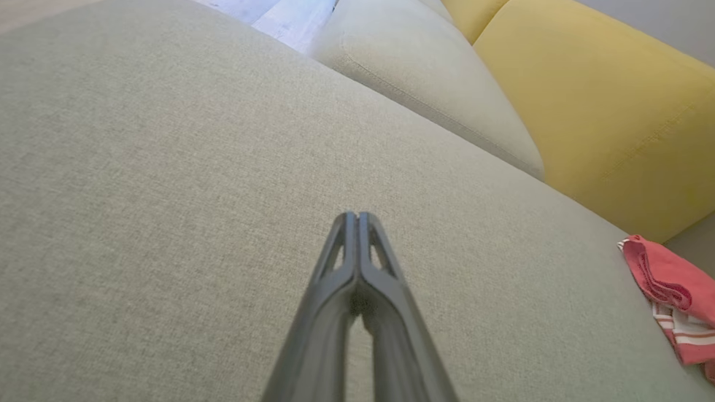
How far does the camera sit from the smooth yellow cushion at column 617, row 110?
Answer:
Around 0.754 m.
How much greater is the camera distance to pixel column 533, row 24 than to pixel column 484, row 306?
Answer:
Around 0.946 m.
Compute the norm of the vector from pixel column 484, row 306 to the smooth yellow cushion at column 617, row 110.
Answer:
Around 0.723 m.
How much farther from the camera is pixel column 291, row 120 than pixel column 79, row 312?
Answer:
Around 0.162 m.
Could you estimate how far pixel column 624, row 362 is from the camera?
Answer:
Around 0.319 m.
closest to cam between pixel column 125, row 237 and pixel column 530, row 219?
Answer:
Pixel column 125, row 237.
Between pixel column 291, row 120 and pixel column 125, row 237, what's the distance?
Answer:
Around 0.173 m.
